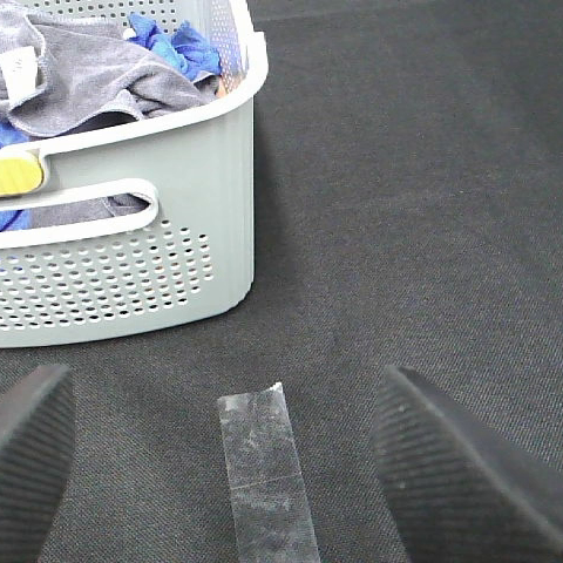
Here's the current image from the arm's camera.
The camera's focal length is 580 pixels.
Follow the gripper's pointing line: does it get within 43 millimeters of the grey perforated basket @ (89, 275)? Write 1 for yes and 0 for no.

0

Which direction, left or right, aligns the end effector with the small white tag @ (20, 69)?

left

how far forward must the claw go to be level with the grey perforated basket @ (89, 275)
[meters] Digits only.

0.225

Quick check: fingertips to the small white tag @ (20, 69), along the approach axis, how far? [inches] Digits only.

13.4

